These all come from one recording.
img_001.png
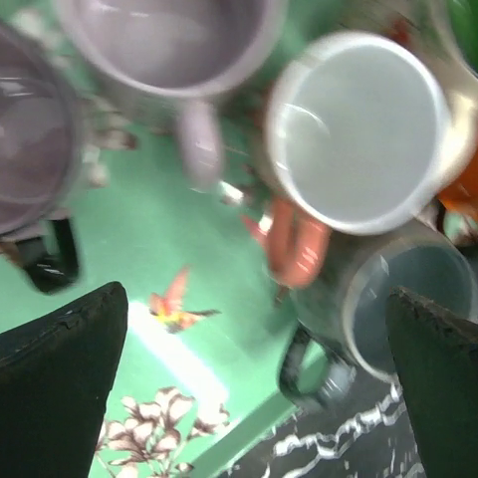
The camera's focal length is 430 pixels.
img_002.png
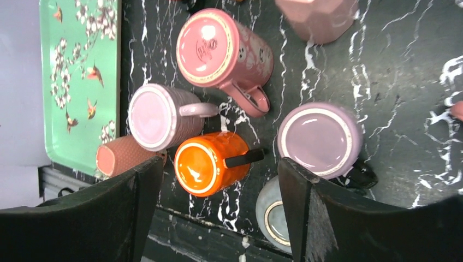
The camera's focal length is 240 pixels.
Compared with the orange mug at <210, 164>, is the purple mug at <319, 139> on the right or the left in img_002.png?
right
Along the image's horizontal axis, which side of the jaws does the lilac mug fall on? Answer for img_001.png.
left
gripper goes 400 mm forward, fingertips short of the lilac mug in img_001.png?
no
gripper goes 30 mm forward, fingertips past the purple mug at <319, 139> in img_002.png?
no
